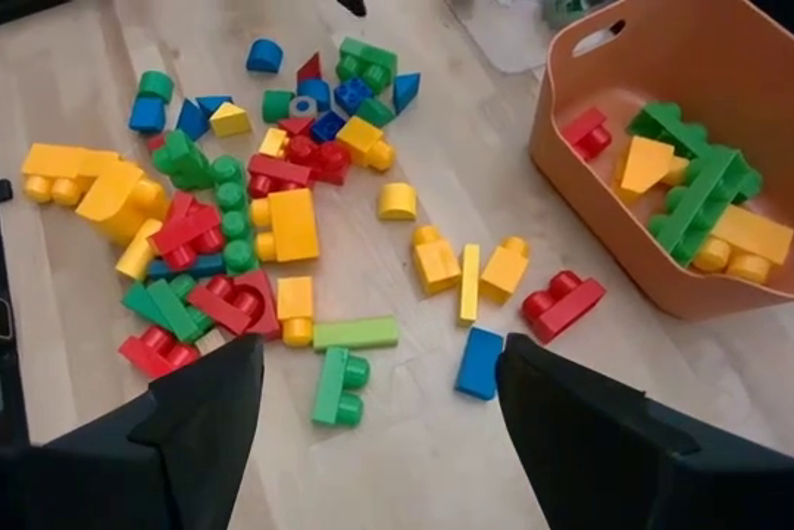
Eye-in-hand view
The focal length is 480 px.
To be centred horizontally in the shot, must the red block near (x=558, y=306) move to the right or to the left? Answer: Left.
Which side of the jaws is the yellow block near (x=505, y=270) on in the picture, left or right? Answer: Right.
